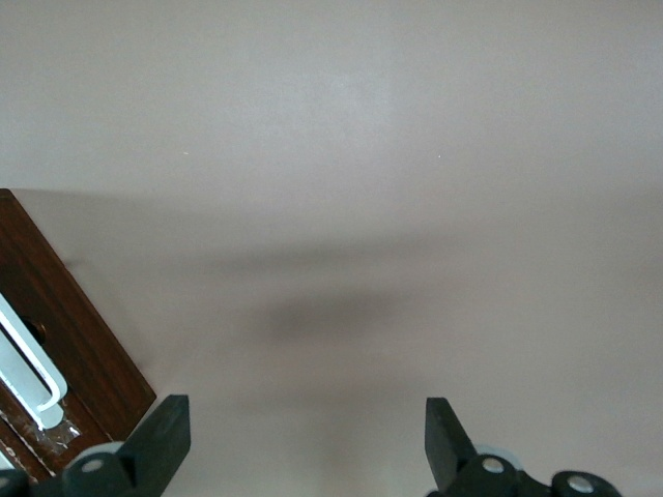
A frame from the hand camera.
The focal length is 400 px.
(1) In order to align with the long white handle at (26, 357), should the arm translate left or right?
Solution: left
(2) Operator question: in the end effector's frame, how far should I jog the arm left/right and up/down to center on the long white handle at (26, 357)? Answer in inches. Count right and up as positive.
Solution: [-11, -3]
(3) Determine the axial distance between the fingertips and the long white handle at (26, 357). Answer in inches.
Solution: 8
